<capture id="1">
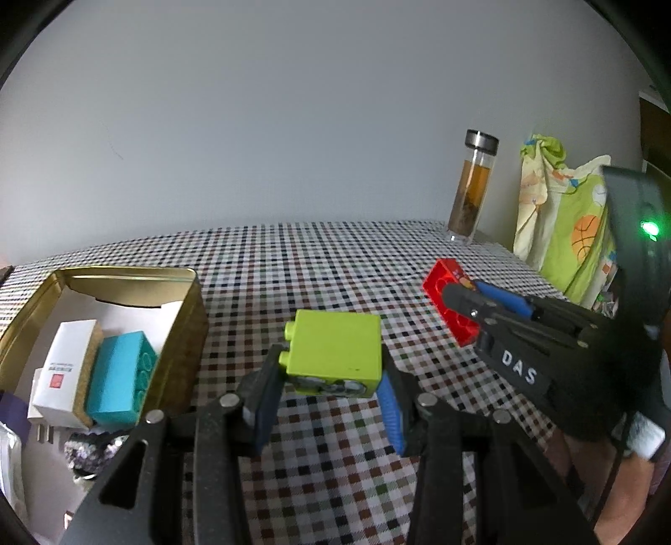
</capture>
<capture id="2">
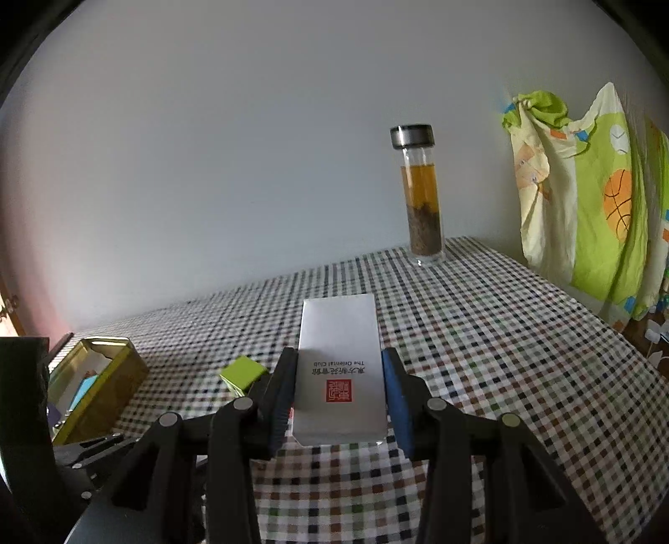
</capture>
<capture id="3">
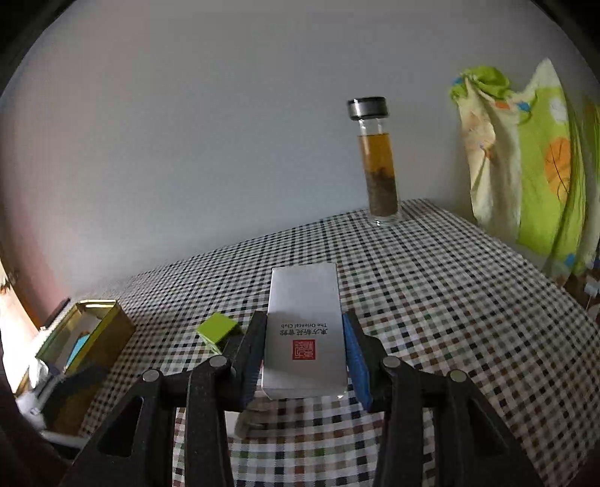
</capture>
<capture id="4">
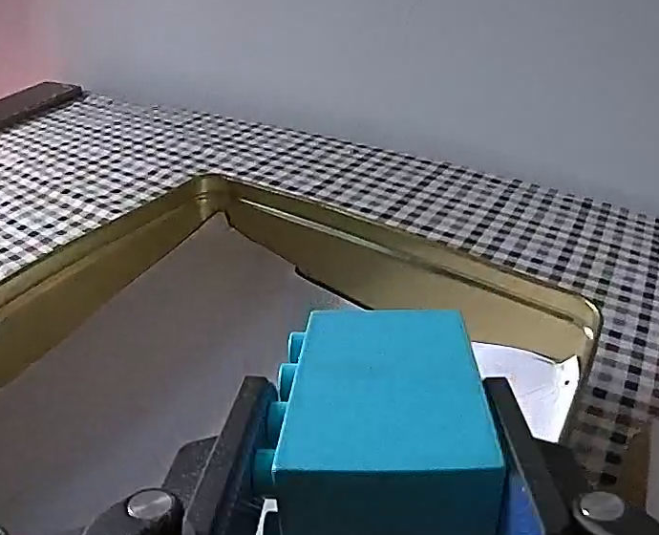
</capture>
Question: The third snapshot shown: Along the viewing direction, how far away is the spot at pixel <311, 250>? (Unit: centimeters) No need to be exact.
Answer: It's about 36 cm away.

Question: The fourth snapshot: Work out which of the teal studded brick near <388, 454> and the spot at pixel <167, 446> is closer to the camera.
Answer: Pretty sure it's the teal studded brick near <388, 454>.

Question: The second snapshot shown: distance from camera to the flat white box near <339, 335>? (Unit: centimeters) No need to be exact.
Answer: The depth is 12 cm.

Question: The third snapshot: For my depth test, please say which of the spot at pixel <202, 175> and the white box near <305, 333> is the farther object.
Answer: The spot at pixel <202, 175>, it's more distant.

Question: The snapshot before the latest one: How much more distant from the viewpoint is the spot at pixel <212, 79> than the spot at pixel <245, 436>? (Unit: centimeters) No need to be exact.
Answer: 18 cm more distance.

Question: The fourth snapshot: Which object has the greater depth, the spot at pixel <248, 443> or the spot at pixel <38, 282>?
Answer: The more distant is the spot at pixel <38, 282>.

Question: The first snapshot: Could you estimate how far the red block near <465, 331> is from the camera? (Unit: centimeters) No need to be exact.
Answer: Roughly 17 cm.

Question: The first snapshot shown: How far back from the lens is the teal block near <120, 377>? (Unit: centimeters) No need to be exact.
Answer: 11 cm.

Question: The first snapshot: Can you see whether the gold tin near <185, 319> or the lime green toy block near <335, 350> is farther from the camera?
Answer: The gold tin sits farther back.

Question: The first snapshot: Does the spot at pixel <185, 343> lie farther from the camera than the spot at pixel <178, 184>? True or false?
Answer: False.

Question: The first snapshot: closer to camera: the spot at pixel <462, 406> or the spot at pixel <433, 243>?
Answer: Closer: the spot at pixel <462, 406>

